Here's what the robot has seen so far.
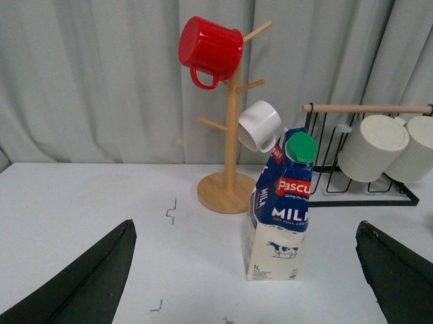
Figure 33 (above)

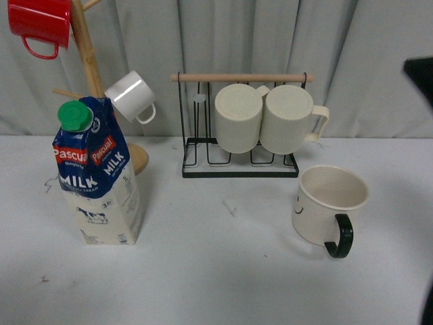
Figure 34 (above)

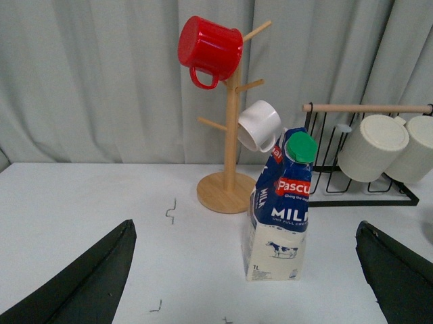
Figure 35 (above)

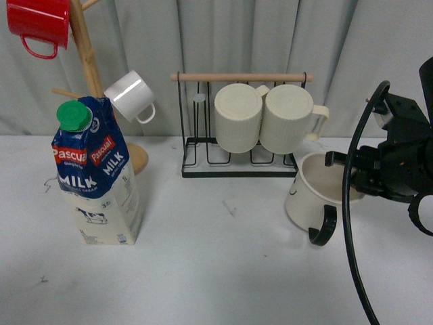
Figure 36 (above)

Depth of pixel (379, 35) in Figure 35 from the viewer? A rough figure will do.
About 0.48 m.

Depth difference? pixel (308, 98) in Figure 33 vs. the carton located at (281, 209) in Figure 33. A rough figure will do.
About 0.25 m.

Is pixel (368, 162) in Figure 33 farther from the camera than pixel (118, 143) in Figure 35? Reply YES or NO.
NO.

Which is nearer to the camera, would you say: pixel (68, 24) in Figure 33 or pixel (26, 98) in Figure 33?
Pixel (68, 24) in Figure 33.

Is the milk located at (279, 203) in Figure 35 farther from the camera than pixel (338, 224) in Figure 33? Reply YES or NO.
NO.

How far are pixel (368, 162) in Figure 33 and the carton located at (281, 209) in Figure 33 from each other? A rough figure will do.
About 0.24 m.

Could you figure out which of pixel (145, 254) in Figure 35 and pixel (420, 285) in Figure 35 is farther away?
Pixel (145, 254) in Figure 35.

